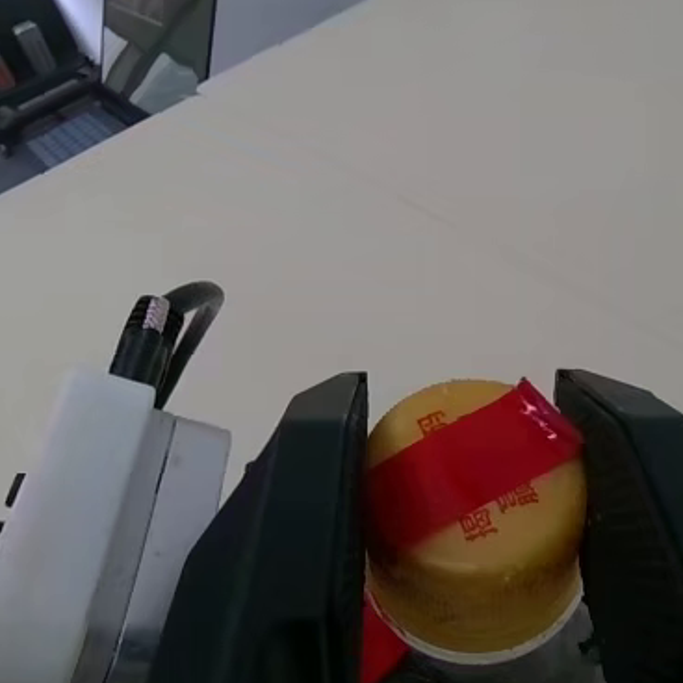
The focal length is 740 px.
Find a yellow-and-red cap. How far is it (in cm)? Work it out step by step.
Pixel: (472, 502)
Endpoints: (475, 381), (475, 652)
Apparent size = 652 - 381 = 271 px
Actual size ~ 3.2 cm
Distance = focal length * actual size / apparent size = 740 * 3.2 / 271 = 8.7 cm
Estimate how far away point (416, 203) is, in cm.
49.1
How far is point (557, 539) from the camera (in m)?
0.079
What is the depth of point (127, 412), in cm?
10.8
